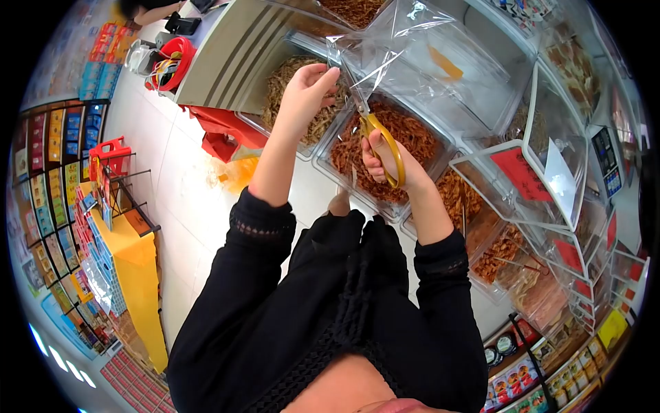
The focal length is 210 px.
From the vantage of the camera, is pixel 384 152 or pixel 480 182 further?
pixel 480 182

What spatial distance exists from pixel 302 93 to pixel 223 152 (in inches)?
36.44

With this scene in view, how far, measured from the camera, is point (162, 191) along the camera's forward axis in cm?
150.0

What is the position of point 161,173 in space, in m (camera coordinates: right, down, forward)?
(-1.548, -0.269, 1.456)

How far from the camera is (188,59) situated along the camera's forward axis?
0.981 ft

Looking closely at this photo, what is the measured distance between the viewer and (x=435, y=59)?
0.317 m

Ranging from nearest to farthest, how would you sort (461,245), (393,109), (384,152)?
(384,152), (461,245), (393,109)

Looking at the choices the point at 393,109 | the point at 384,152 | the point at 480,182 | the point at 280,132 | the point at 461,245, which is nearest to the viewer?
the point at 280,132

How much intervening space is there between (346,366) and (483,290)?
68.5 centimetres

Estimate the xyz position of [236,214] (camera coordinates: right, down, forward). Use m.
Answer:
(-0.138, 0.017, 0.284)

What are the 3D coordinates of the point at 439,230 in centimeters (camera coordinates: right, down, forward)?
(17.1, 4.5, 30.7)

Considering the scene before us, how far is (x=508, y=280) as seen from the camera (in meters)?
0.700

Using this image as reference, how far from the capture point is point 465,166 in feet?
2.215

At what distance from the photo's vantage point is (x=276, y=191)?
0.933ft

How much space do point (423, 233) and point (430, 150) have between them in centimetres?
32.7

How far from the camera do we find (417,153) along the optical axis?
558 mm

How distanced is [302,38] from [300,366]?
74.3cm

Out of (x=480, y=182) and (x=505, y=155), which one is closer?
(x=505, y=155)

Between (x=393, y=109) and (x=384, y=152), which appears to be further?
(x=393, y=109)

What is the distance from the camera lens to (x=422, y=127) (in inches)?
21.56

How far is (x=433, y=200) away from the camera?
29.0 cm

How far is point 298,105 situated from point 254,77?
0.444 metres

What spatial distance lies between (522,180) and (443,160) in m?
0.250
